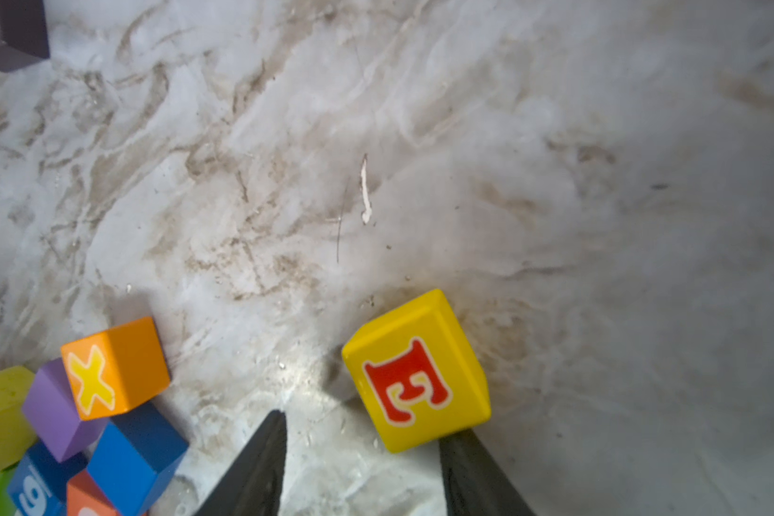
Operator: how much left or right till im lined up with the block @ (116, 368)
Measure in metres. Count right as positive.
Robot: -0.089
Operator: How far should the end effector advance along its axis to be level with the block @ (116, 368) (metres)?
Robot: 0.020
